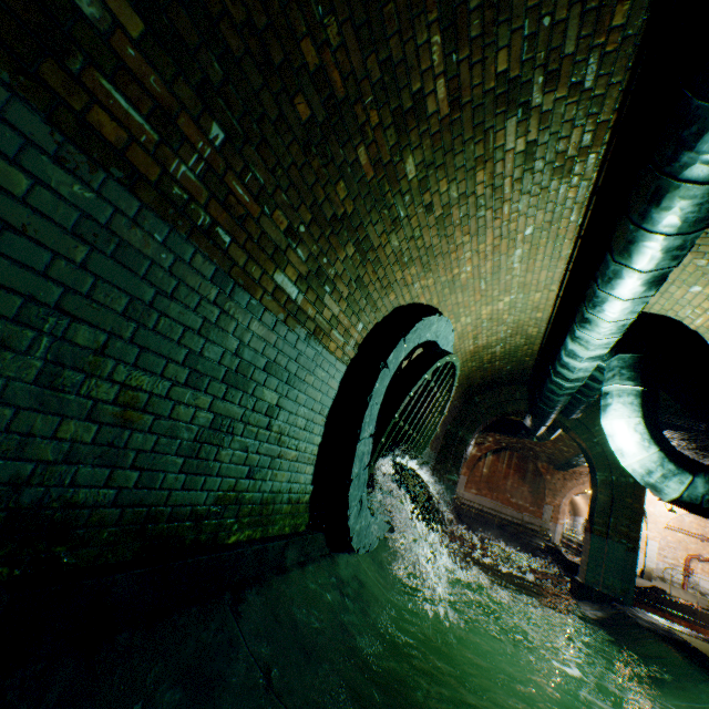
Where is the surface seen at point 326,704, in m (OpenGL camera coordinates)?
(-0.17, -2.11, -2.14)

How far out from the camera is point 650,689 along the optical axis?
4199 millimetres

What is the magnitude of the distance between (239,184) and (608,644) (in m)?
7.92

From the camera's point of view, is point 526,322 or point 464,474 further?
point 464,474

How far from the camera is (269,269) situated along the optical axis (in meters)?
2.28

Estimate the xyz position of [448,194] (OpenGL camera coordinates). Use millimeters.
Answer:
(902, 1543, -3416)

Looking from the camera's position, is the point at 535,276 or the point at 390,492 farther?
the point at 390,492

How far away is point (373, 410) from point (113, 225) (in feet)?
9.44

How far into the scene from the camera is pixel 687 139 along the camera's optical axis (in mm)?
2094

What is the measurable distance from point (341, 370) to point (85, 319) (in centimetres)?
234

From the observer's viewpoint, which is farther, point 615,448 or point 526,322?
point 526,322

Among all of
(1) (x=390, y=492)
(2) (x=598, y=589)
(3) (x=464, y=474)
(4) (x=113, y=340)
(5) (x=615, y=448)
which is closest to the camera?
(4) (x=113, y=340)

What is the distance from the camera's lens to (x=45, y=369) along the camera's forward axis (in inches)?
52.7

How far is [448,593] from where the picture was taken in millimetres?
5309

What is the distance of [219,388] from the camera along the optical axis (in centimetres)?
215

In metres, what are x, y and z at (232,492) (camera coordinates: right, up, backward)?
(-0.85, -0.96, -2.46)

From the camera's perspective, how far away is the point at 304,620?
8.92 feet

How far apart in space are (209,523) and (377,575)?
294 cm

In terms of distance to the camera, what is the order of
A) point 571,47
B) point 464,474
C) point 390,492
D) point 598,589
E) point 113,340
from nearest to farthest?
point 113,340 < point 571,47 < point 390,492 < point 598,589 < point 464,474

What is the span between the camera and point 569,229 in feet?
13.8

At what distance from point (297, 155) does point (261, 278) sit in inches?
30.7

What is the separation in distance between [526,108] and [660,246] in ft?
5.04

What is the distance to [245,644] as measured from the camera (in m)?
2.15
